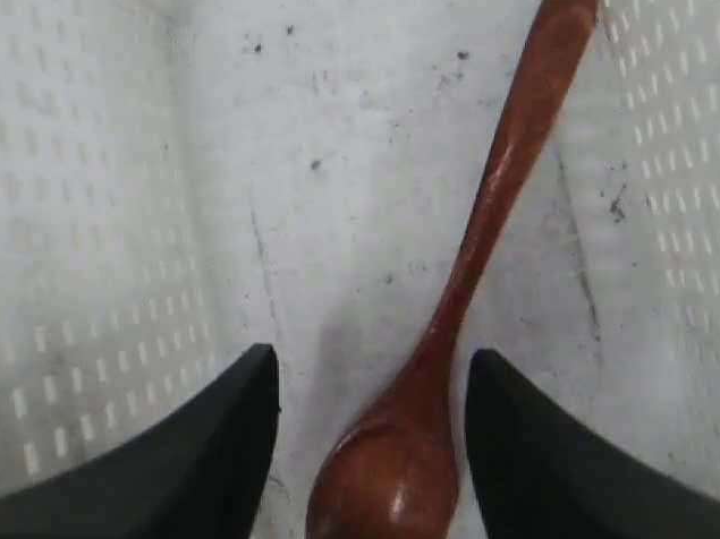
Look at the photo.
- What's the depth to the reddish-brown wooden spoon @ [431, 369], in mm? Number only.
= 156
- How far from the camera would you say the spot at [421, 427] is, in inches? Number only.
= 5.9
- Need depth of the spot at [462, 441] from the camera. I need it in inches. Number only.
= 6.4
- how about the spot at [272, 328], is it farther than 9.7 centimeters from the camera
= Yes.
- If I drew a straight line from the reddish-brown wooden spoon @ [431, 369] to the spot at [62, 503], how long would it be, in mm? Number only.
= 108
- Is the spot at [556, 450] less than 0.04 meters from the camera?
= No.
